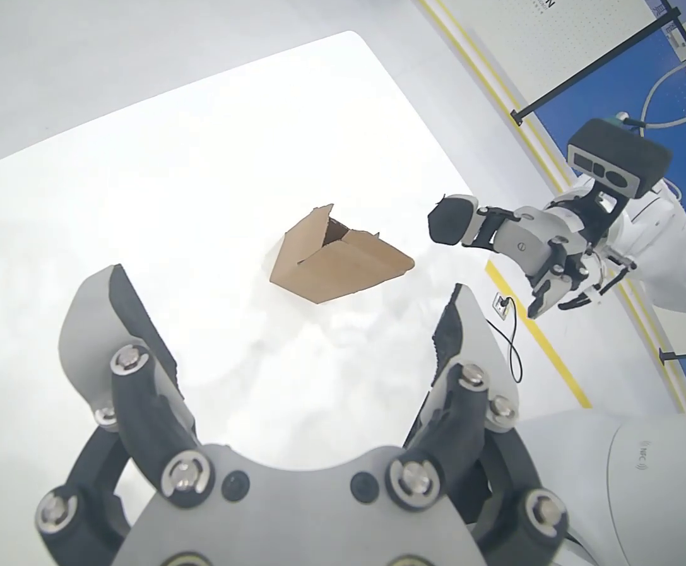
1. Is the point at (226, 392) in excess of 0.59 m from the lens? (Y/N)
N
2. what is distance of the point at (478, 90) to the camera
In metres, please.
2.52 m
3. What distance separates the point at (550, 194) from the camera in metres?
2.77 m
